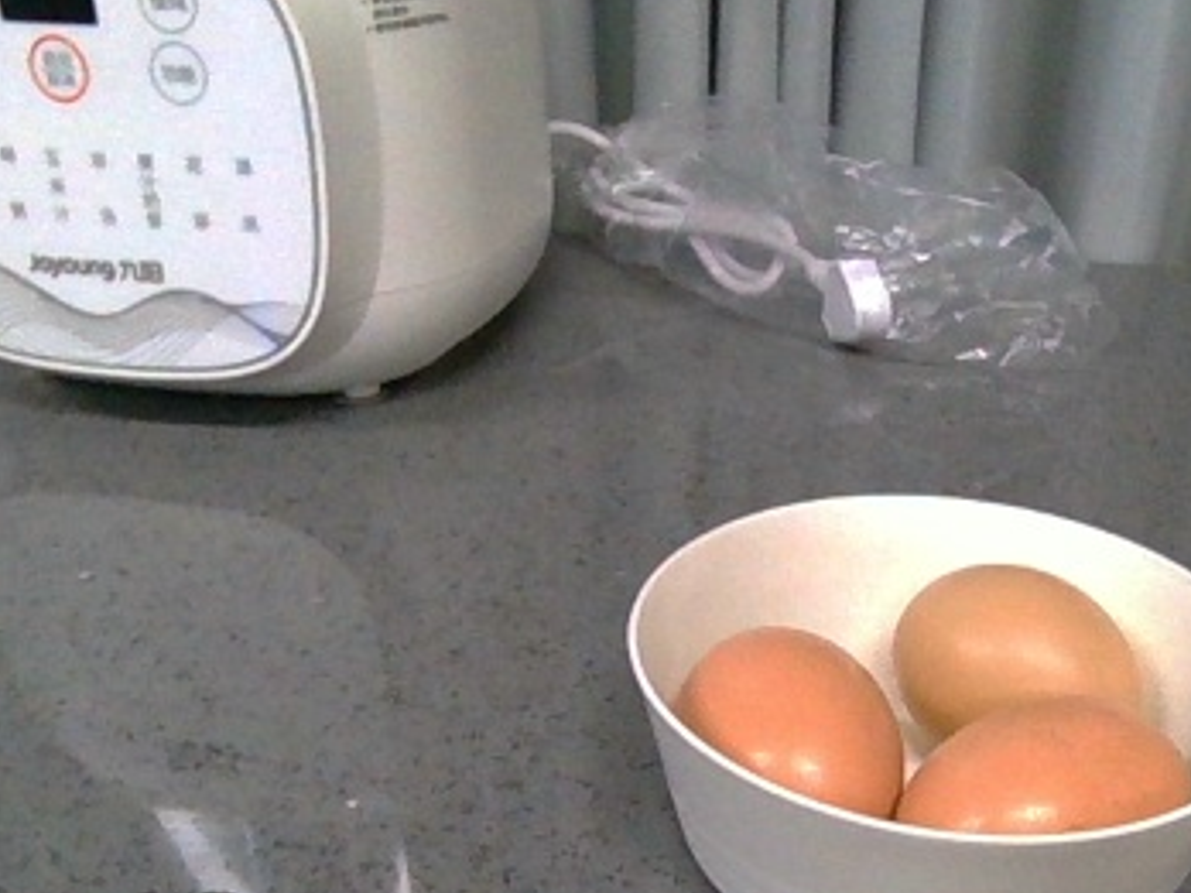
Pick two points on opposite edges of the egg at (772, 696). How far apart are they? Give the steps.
True size ≈ 4.3 cm
Edges: (699, 660), (901, 761)
Apparent size = √((901 − 699)² + (761 − 660)²) = 226 px
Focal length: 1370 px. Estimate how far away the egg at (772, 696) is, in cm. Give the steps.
Depth = focal length × true size / apparent size = 1370 × 4.3 / 226 = 26.1 cm
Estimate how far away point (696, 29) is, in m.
0.61
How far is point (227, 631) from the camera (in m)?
0.34
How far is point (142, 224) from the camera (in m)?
0.40
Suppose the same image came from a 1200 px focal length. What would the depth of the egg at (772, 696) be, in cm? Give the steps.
Depth = focal length × true size / apparent size = 1200 × 4.3 / 226 = 22.8 cm
